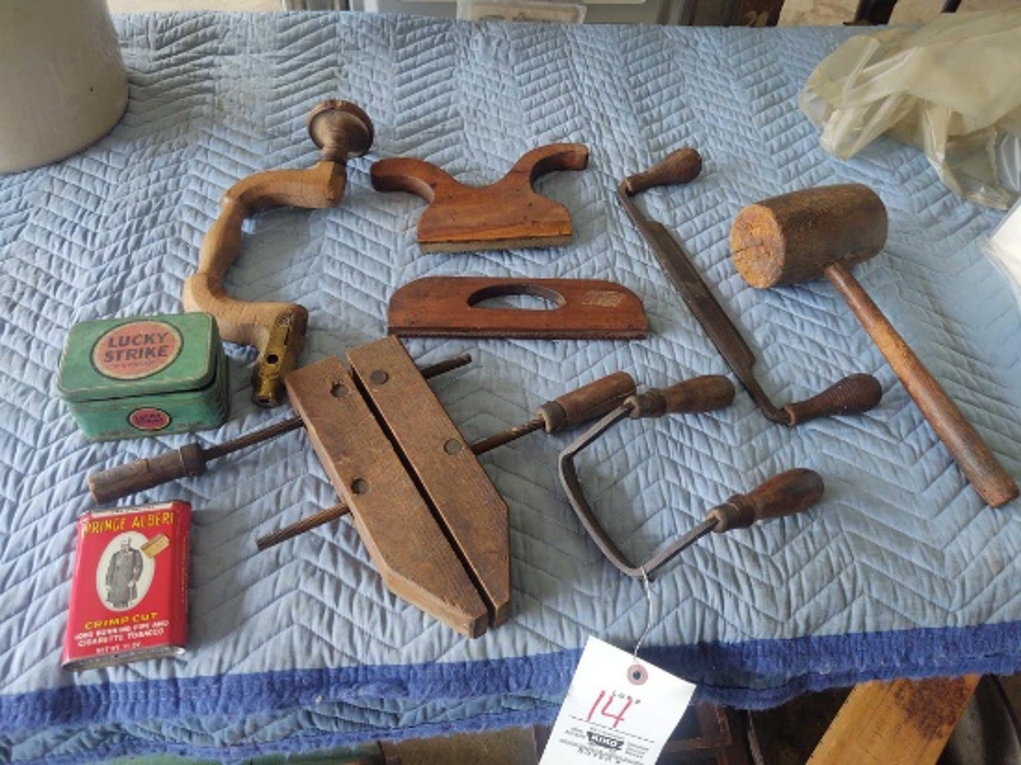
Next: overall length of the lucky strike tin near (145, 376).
12.2 centimetres

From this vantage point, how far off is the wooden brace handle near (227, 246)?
112.4 centimetres

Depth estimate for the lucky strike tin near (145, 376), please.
97.1 centimetres

